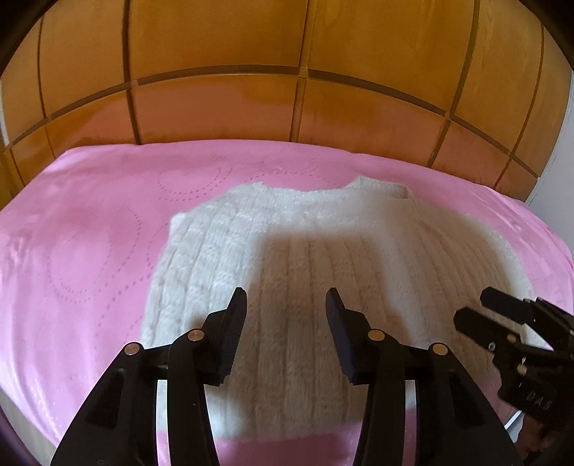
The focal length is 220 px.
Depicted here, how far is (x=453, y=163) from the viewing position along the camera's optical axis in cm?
47.0

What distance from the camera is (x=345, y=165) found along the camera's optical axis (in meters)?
0.389

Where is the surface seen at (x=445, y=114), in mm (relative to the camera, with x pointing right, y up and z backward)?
(384, 307, -368)

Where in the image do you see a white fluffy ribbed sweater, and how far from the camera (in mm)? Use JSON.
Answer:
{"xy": [287, 251], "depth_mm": 176}

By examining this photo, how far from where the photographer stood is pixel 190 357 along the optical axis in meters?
0.065

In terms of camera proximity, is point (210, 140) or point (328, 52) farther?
point (210, 140)

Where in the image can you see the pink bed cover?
(79, 233)

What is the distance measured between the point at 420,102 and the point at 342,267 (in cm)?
46.5

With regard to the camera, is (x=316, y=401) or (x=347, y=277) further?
(x=347, y=277)

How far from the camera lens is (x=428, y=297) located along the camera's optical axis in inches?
5.79

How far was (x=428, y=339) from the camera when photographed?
0.123m

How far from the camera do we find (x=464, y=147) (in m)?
0.428

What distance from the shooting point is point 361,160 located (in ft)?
1.365

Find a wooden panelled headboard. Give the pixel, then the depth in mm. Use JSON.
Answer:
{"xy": [287, 72], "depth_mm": 334}

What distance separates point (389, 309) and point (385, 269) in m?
0.037

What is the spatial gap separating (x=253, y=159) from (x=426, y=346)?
359 mm

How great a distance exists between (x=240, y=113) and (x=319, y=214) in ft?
1.078

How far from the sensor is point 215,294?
0.462 feet

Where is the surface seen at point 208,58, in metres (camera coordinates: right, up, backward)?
(-0.150, 0.347, -0.296)

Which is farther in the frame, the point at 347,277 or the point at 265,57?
the point at 265,57
